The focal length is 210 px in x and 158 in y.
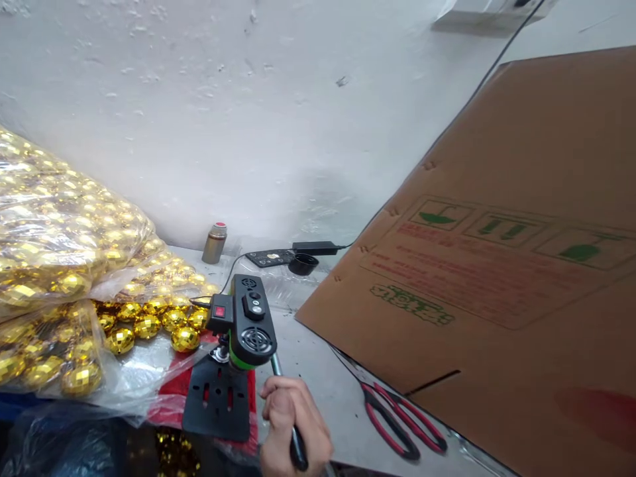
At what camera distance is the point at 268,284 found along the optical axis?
56.2 cm

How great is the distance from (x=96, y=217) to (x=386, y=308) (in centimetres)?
63.6

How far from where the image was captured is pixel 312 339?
0.553 meters

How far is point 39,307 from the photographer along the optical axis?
15.2 cm

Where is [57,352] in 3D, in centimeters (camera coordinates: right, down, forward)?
(-35.8, 23.7, 17.3)

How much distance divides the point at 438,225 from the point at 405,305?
191 millimetres

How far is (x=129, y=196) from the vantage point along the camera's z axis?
56.1cm

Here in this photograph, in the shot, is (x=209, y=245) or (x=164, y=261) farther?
(x=209, y=245)

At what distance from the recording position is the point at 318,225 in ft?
2.876

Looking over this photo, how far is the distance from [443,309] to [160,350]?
503 millimetres

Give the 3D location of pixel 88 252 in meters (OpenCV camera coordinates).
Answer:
(-0.341, 0.031, 0.211)

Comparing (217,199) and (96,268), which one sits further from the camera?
(217,199)

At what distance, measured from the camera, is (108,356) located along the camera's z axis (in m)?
0.232

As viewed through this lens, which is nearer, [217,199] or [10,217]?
[10,217]

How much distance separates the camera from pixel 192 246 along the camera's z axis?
0.724 metres

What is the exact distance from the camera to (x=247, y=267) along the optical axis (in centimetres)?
54.1

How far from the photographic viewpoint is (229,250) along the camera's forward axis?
2.481ft

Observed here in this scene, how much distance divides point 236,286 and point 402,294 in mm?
307

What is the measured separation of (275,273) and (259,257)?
0.237ft

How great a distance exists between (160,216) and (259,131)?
0.503m

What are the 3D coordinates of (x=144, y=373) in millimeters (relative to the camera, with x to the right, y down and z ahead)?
(-272, 319, 272)
